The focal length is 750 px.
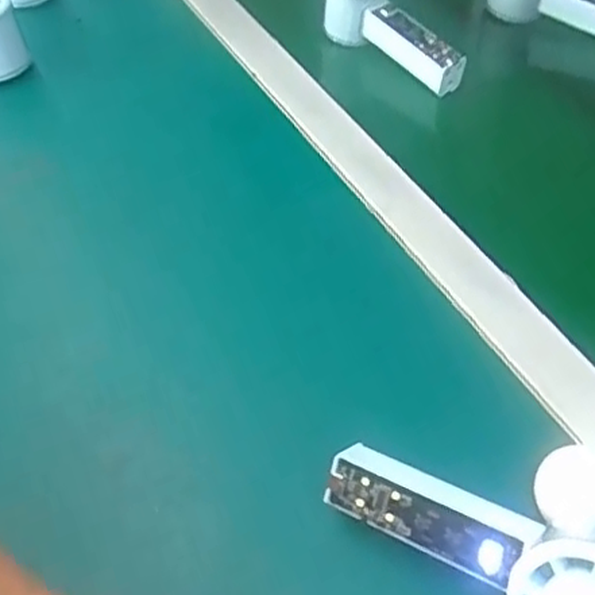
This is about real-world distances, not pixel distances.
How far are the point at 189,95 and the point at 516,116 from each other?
0.432m

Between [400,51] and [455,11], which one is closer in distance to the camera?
[400,51]

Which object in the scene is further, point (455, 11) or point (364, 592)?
point (455, 11)

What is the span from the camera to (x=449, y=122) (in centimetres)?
84.1

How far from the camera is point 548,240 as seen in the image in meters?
0.981

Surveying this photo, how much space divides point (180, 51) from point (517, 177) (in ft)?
1.556

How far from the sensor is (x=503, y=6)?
674mm

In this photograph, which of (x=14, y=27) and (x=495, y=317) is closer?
(x=495, y=317)

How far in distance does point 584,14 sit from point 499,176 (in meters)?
0.298

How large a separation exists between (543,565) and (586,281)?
30.62 inches

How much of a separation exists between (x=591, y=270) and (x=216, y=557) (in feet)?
2.554

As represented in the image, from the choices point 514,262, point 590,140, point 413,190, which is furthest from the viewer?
point 514,262

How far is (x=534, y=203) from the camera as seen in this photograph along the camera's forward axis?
94.8cm

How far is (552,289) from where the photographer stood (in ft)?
3.339

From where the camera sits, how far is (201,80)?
0.586 m

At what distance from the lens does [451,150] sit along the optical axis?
2.878 feet

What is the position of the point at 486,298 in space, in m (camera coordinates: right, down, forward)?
(0.118, 0.001, 0.470)

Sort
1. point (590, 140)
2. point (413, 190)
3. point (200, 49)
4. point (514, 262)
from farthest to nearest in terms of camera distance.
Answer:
point (514, 262) → point (590, 140) → point (200, 49) → point (413, 190)

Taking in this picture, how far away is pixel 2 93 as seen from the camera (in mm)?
645

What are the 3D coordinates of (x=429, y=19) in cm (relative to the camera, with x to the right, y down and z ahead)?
(19.0, -39.9, 105.4)

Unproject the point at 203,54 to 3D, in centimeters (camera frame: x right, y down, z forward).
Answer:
(-7.8, -20.2, 61.3)

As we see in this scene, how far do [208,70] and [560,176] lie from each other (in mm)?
522

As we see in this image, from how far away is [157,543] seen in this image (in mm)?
388
